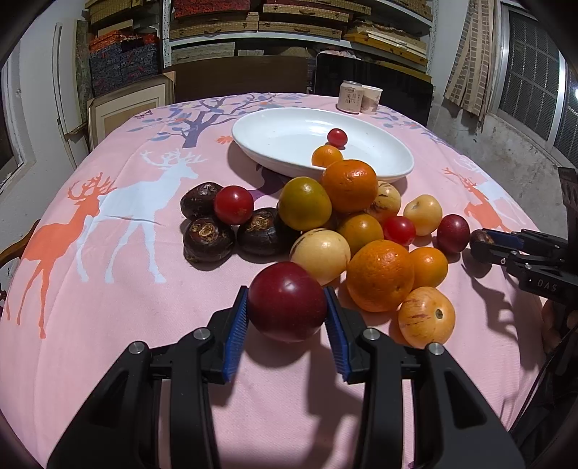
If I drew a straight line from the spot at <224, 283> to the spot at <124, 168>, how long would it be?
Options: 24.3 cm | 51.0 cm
24.3 cm

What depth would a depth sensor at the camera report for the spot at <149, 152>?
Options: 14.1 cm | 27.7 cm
27.7 cm

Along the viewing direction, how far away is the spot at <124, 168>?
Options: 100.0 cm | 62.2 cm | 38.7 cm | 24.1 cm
24.1 cm

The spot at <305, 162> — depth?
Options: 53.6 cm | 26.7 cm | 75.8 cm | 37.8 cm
26.7 cm

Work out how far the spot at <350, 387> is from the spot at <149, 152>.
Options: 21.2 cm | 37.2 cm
37.2 cm

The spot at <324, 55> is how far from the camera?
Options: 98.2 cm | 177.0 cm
98.2 cm

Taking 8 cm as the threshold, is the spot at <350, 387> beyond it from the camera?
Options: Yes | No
Yes

